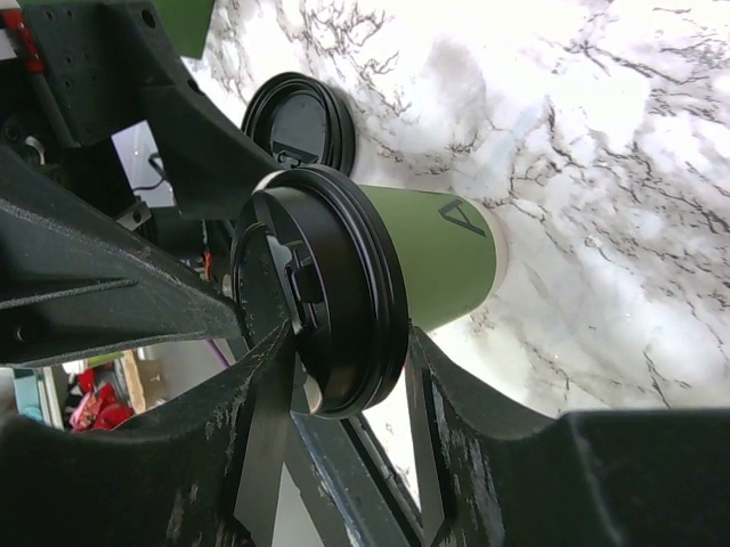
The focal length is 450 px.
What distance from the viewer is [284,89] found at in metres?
0.312

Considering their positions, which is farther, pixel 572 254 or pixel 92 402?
pixel 92 402

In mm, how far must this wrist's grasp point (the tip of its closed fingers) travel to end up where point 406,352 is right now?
20

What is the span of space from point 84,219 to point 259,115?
222mm

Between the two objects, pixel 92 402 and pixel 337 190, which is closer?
pixel 337 190

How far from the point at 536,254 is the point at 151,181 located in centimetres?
56.9

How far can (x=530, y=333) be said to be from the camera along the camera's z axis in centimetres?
22.4

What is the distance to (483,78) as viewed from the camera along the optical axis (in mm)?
223

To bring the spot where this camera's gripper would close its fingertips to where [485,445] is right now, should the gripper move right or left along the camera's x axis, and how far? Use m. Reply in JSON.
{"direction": "right", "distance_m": 0.019}

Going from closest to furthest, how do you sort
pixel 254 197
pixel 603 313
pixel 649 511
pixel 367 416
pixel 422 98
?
pixel 649 511
pixel 254 197
pixel 603 313
pixel 422 98
pixel 367 416

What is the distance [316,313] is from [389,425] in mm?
216

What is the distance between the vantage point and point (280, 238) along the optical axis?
143 millimetres

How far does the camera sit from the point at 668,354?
0.583 ft

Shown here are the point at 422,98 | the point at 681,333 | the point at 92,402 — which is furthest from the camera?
the point at 92,402

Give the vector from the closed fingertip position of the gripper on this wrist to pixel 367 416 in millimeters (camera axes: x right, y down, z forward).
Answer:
(6, 87, 192)

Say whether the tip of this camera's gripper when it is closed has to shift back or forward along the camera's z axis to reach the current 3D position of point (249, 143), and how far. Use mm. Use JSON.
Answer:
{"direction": "forward", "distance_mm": 63}

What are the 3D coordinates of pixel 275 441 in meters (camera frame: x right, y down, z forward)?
(-0.024, 0.042, 0.113)

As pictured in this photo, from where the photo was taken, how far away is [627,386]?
0.191 metres

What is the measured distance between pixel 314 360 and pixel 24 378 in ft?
7.952

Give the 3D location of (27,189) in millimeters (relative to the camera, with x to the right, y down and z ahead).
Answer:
(-94, -24, 123)

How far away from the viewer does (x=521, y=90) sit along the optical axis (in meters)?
0.209

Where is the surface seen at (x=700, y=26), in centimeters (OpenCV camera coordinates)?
(11.7, -8.7, 15.5)

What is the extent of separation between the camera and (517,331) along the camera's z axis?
0.753 ft

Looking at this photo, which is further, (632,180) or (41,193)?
(632,180)

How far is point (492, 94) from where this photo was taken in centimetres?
22.1

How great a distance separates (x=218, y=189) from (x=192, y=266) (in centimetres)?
33.1

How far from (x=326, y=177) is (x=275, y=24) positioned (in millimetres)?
280
